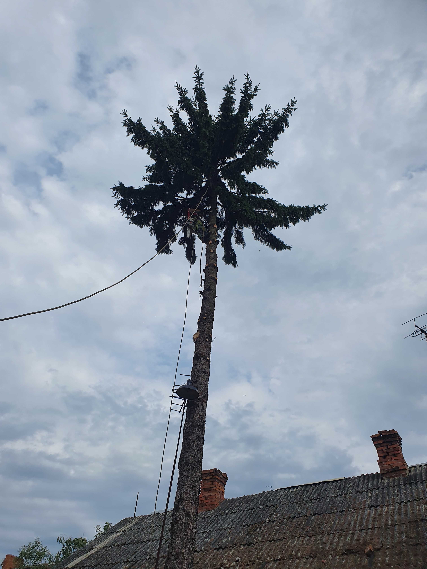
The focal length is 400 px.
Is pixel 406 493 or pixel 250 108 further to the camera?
pixel 250 108

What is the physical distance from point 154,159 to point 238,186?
7.21 ft

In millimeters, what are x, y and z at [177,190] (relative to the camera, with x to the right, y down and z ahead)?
(-936, -2424, 10438)

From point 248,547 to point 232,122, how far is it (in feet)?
29.7

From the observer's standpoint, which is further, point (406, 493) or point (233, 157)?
point (233, 157)

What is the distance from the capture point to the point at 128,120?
9.95m

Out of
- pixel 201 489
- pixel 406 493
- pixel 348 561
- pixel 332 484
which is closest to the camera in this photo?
pixel 348 561

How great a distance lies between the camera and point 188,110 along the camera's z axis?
10.7m

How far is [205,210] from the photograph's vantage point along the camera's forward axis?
10.0m

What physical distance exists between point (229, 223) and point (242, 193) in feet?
3.46

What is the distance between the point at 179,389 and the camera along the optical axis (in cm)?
638

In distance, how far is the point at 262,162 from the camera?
10.5 meters

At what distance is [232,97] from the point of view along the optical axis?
9852 mm

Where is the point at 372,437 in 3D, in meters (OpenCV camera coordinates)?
(3.76, 3.61, 9.53)

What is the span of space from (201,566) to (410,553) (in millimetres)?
3757

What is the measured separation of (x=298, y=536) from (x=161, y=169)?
8.44 metres

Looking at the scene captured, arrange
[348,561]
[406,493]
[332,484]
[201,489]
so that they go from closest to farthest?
[348,561]
[406,493]
[332,484]
[201,489]

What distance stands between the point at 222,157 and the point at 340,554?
28.3 feet

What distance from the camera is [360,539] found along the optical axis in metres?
6.59

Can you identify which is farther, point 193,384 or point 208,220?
point 208,220

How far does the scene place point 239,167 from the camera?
1024 cm

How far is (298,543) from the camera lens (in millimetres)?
7133

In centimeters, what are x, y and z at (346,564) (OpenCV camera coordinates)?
(201, 423, 611)
